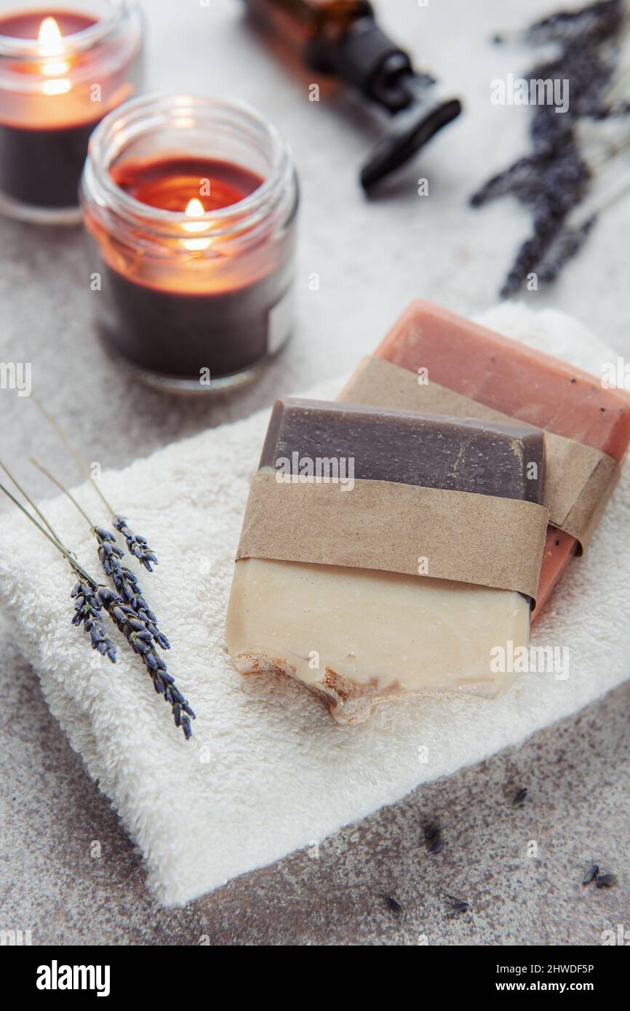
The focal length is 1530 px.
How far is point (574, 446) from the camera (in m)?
0.34
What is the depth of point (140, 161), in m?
0.40
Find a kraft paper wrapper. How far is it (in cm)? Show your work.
Pixel: (397, 531)
Opposite edges: (246, 516), (543, 546)
Apparent span = √((543 - 246)² + (546 - 516)²) = 299 px
Actual span ≈ 6.3 cm
Depth = focal length · actual span / apparent span = 1530 · 6.3 / 299 = 32.2 cm
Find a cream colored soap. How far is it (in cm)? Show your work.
Pixel: (369, 631)
Opposite edges: (227, 622), (527, 643)
Apparent span = √((527 - 227)² + (643 - 622)²) = 301 px
Actual span ≈ 6.2 cm
Depth = focal length · actual span / apparent span = 1530 · 6.2 / 301 = 31.5 cm
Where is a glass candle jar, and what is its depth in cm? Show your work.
Pixel: (191, 238)
Opposite edges: (177, 95), (204, 390)
Apparent span = √((204 - 177)² + (390 - 95)²) = 296 px
Actual span ≈ 7.6 cm
Depth = focal length · actual span / apparent span = 1530 · 7.6 / 296 = 39.3 cm
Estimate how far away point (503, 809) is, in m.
0.36
